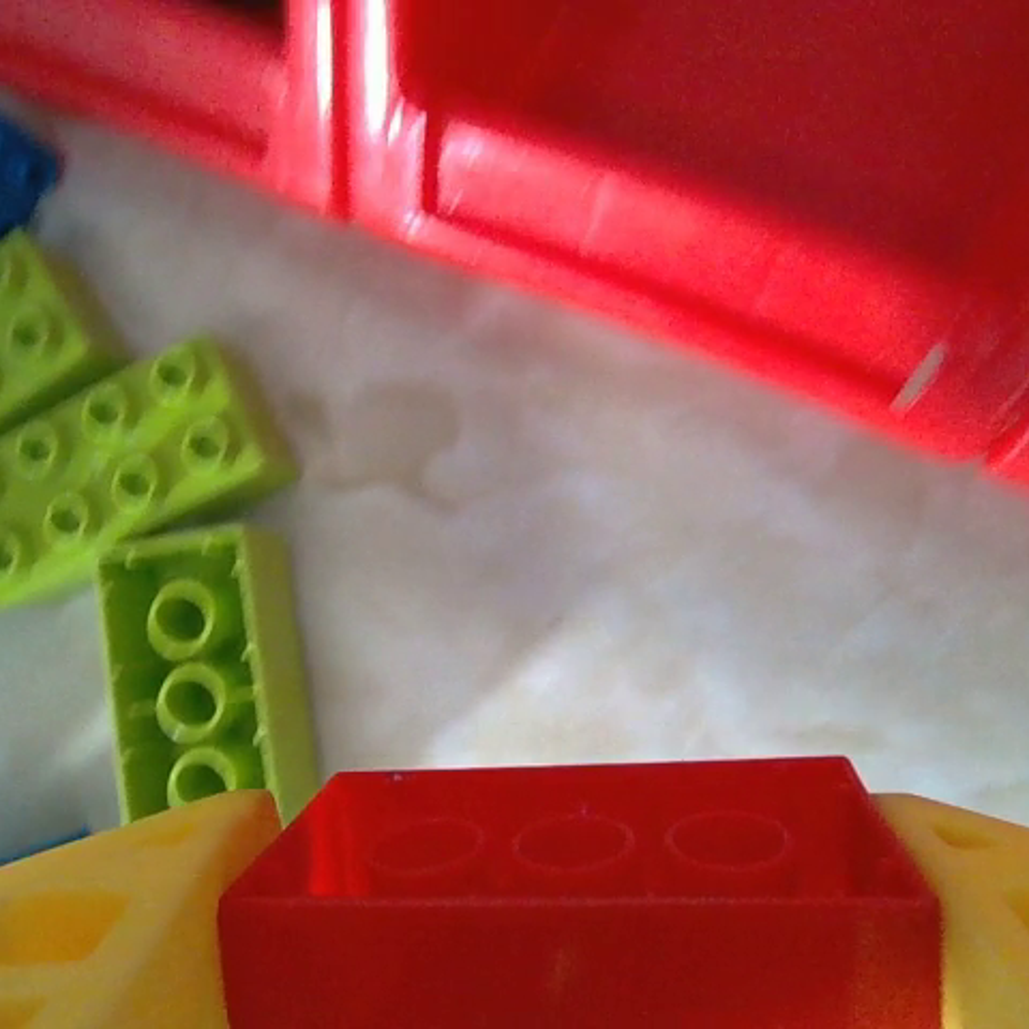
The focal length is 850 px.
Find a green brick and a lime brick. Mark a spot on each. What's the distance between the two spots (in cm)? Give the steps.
Green brick: at (3, 341), depth ~ 17.3 cm
Lime brick: at (170, 440), depth ~ 16.8 cm
Gap in the image plane ~ 4.3 cm
Depth gap = 17.3 - 16.8 = 0.5 cm
Total distance = sqrt(gap in the image plane**2 + depth gap**2) = sqrt(4.3**2 + 0.5**2) = 4.3 cm
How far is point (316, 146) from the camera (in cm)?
14.7
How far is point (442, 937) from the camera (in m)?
0.067
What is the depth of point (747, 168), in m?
0.176
